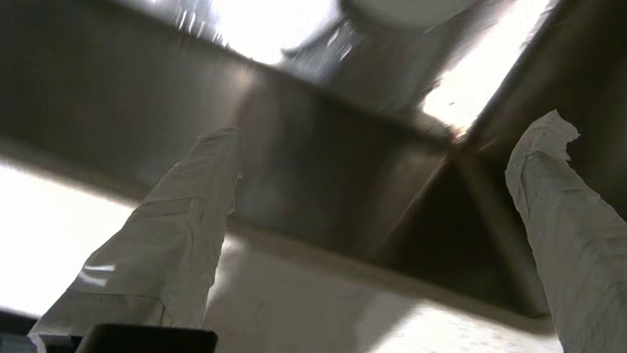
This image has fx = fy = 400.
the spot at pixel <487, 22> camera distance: 333 mm
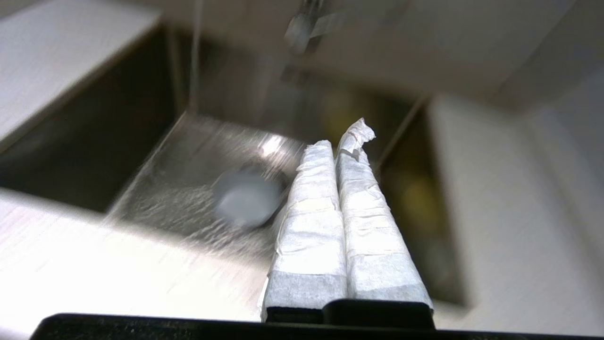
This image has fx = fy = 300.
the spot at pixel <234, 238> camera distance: 540 mm
